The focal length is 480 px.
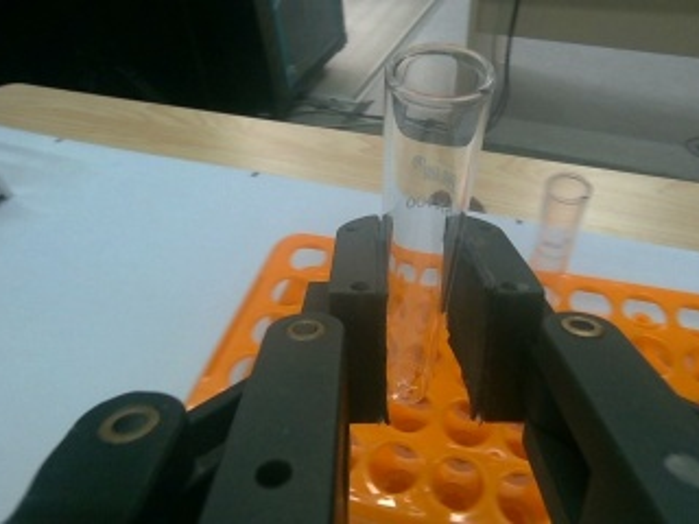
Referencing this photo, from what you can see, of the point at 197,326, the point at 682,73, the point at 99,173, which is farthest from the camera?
the point at 682,73

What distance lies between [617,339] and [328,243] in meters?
0.187

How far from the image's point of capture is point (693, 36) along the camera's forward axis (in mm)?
1076

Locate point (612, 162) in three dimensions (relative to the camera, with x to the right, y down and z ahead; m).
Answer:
(0.813, -0.307, 1.409)

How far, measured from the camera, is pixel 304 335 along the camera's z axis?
0.073 meters

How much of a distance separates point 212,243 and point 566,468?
0.291 m

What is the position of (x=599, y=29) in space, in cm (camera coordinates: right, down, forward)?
(64.0, -59.6, 116.5)

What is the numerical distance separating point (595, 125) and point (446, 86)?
174.1 cm

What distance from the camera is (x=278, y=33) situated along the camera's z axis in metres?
1.520

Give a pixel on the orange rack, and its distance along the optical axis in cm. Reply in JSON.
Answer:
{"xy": [684, 361], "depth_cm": 18.3}

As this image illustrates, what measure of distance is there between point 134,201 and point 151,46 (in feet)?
4.360

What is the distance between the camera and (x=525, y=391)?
0.262 ft

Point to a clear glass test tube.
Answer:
(433, 164)

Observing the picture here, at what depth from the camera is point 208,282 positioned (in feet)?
0.995

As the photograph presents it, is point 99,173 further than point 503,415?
Yes

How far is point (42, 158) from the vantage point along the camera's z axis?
0.419 meters

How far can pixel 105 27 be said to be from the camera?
1404 mm

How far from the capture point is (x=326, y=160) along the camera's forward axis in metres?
0.415

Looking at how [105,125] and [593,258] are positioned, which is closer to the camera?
[593,258]
